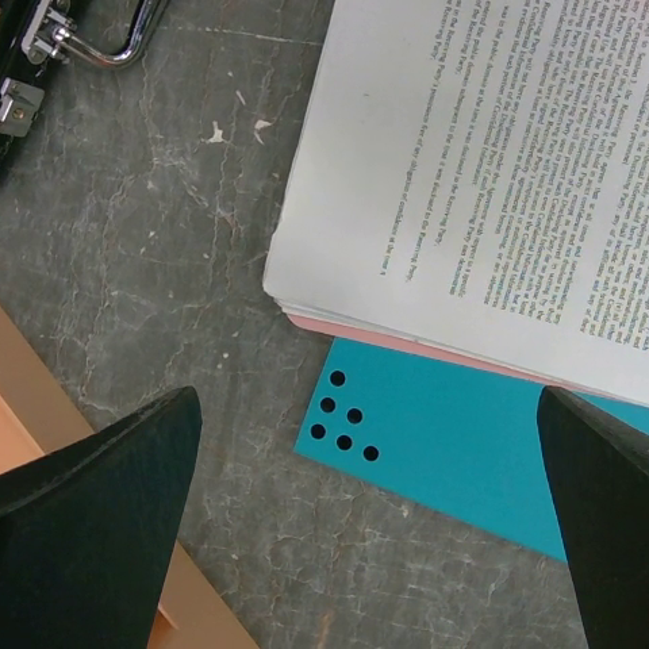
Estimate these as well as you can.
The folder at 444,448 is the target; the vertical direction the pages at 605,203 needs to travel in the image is down.
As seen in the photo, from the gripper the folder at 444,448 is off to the right.
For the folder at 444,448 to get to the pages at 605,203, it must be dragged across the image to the right.
